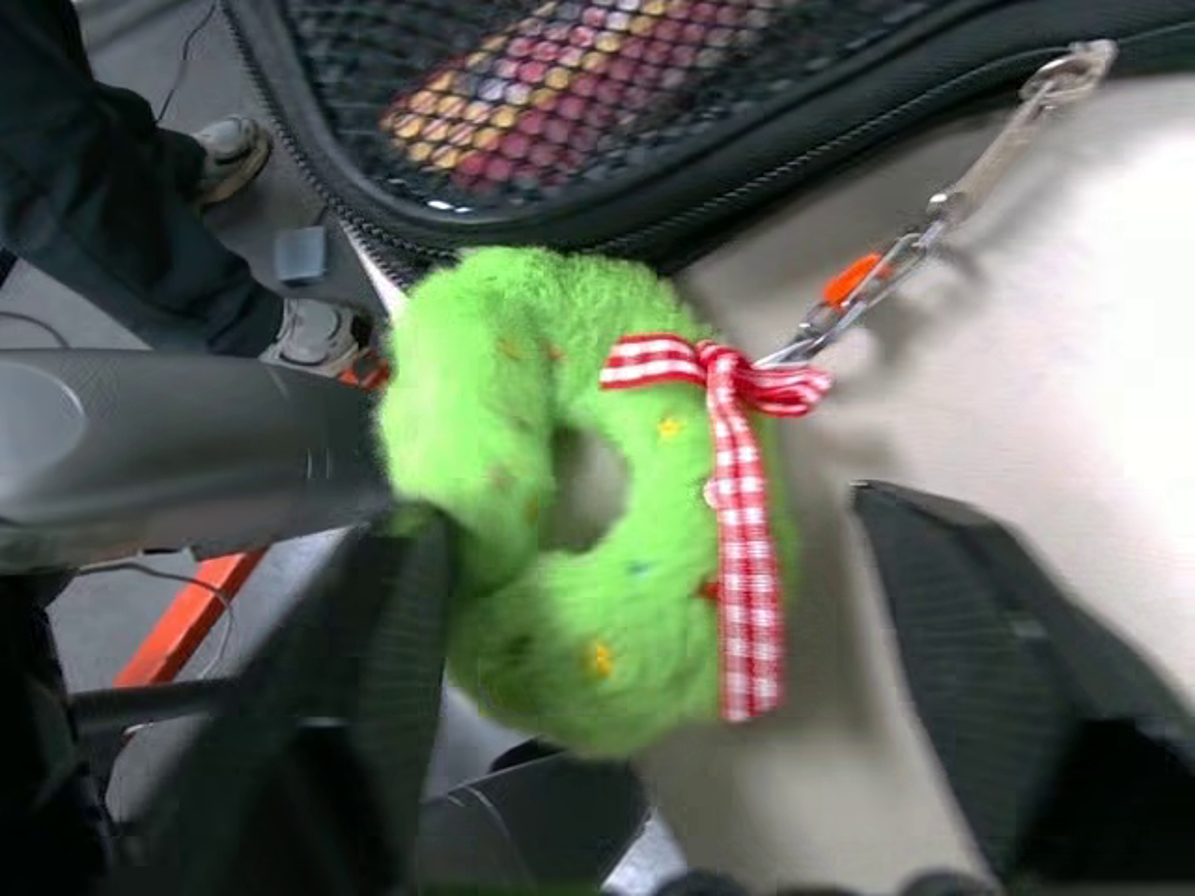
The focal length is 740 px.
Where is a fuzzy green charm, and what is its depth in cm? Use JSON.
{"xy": [587, 652], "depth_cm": 9.6}
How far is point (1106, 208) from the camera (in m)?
0.13
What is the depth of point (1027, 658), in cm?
6.9
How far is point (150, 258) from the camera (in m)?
0.86
